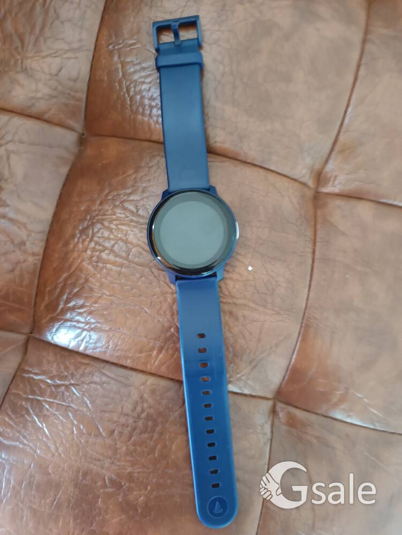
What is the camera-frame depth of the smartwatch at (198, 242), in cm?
19.5
